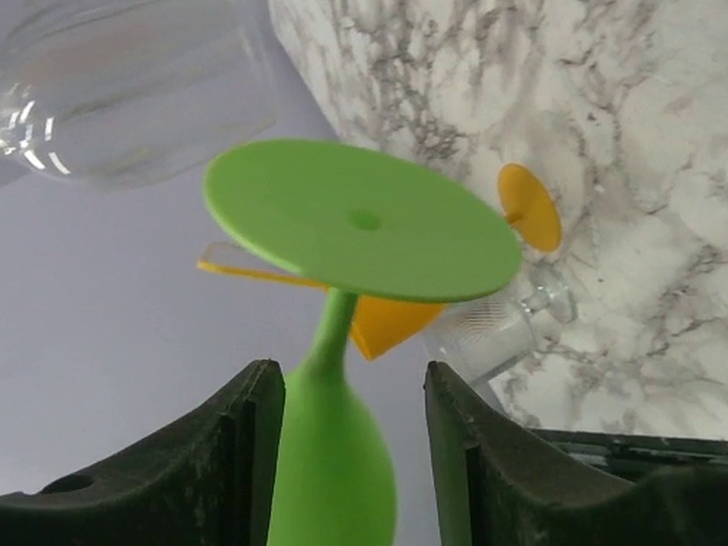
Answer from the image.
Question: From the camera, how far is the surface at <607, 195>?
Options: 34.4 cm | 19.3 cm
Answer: 34.4 cm

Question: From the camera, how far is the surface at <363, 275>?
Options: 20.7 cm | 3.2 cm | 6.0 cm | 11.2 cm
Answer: 11.2 cm

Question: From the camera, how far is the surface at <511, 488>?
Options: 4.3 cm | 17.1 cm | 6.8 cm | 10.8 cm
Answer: 6.8 cm

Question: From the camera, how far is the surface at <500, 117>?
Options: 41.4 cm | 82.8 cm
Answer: 41.4 cm

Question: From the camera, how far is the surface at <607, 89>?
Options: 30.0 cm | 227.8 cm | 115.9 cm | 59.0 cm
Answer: 30.0 cm

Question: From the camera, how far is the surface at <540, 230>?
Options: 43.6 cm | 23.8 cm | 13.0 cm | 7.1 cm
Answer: 43.6 cm

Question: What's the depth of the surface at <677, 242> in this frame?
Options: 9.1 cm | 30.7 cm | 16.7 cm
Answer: 30.7 cm

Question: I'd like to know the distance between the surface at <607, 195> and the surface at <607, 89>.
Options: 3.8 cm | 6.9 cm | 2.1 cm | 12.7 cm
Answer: 6.9 cm

